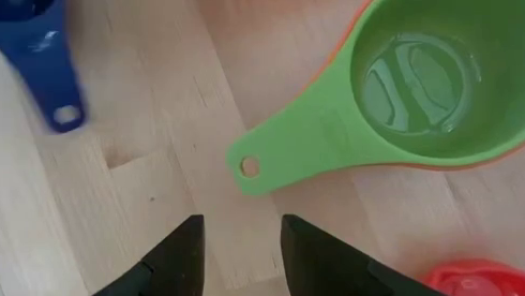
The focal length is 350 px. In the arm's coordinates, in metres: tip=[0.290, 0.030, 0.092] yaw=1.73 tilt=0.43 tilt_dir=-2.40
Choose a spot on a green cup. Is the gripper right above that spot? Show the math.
Green cup: pixel (431, 78)
Going straight down, the gripper lands at: (276, 204)
Offset right in the picture ~ 0.080 m
Offset up in the picture ~ 0.067 m
Picture right, in the arm's axes = (cos(yaw), sin(yaw)) = (cos(1.73), sin(1.73)) = (-0.159, 0.987)
Picture up, in the arm's axes = (-sin(yaw), cos(yaw)) = (-0.987, -0.159)
Move = offset right * picture right + offset up * picture up = 0.080 * (-0.159, 0.987) + 0.067 * (-0.987, -0.159) = (-0.079, 0.068) m
New position = tip + move = (0.290, 0.030) + (-0.079, 0.068) = (0.211, 0.098) m
Length of the move = sqrt((-0.079)**2 + 0.068**2) = 0.104 m
Lined up (within 0.02 m)? 0.104 >= 0.02, so no
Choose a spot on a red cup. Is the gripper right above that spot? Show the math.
Red cup: pixel (484, 284)
Going straight down, the gripper lands at: (276, 204)
Offset right in the picture ~ 0.100 m
Offset up in the picture ~ -0.034 m
Picture right, in the arm's axes = (cos(yaw), sin(yaw)) = (cos(1.73), sin(1.73)) = (-0.159, 0.987)
Picture up, in the arm's axes = (-sin(yaw), cos(yaw)) = (-0.987, -0.159)
Move = offset right * picture right + offset up * picture up = 0.100 * (-0.159, 0.987) + (-0.034) * (-0.987, -0.159) = (0.018, 0.104) m
New position = tip + move = (0.290, 0.030) + (0.018, 0.104) = (0.308, 0.134) m
Length of the move = sqrt(0.018**2 + 0.104**2) = 0.106 m
Lined up (within 0.02 m)? 0.106 >= 0.02, so no
